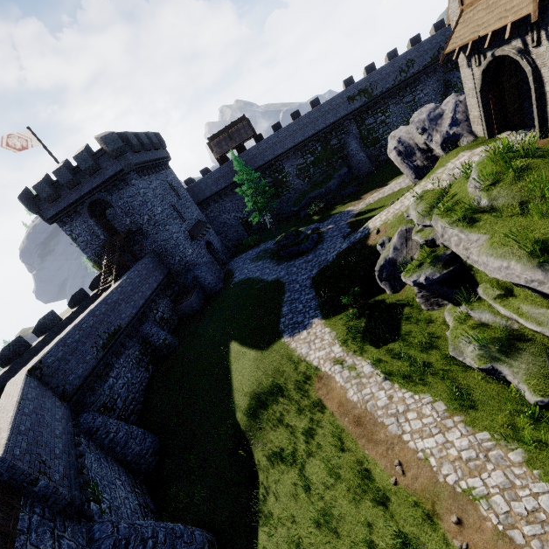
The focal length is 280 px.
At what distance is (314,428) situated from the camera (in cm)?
1220

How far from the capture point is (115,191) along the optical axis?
26393mm

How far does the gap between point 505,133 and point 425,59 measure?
2597 cm

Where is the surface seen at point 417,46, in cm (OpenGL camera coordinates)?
(1644, 2619, -3226)

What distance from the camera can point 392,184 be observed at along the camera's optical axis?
29035 millimetres

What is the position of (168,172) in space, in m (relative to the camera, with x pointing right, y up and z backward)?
(-12.49, 11.96, -33.03)

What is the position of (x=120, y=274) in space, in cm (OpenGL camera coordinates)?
(-1579, 3, -2872)

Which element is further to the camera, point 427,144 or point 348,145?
point 348,145

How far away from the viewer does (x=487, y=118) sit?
14807 millimetres

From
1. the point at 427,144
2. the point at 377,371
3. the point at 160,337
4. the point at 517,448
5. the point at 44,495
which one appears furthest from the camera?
the point at 160,337

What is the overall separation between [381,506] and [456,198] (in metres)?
10.8

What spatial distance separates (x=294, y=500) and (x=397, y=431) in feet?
16.8

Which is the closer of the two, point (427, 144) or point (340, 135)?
point (427, 144)

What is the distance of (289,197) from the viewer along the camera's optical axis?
40.4 meters

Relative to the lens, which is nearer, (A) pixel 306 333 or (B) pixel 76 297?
(A) pixel 306 333

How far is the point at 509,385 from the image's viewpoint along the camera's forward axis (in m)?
8.78

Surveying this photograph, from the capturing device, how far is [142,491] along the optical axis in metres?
15.1

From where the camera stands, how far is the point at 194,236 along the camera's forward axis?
30425mm

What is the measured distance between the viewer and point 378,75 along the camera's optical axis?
33.5 m

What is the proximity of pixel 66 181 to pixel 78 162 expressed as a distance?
7.22 ft

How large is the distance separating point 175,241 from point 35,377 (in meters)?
16.8

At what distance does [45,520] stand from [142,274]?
19836mm

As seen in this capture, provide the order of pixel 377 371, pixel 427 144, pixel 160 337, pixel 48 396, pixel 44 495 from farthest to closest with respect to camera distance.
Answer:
pixel 160 337 → pixel 427 144 → pixel 48 396 → pixel 377 371 → pixel 44 495
